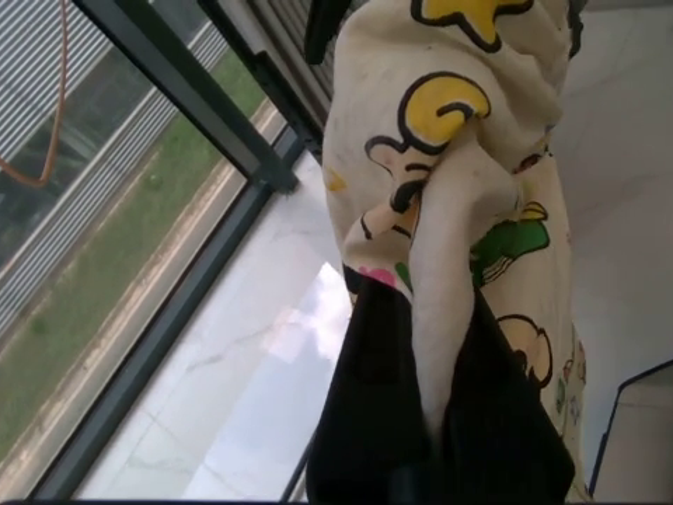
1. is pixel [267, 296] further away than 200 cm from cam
No.
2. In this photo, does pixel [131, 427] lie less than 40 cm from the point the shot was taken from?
No.
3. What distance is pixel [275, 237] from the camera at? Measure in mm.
Around 1020 mm.
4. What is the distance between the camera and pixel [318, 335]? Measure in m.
Around 0.863 m.
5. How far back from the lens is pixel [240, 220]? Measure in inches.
Around 40.7 in.
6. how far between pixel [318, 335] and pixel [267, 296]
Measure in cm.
Around 15.5 cm.
